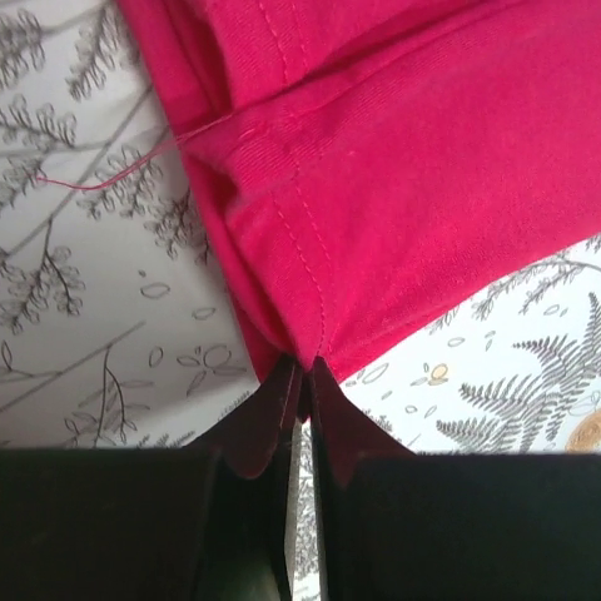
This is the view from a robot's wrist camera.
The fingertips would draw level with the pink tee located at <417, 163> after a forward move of 1.4 inches.
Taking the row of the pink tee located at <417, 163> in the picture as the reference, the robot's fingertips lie below it.
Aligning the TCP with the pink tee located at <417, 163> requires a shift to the right.
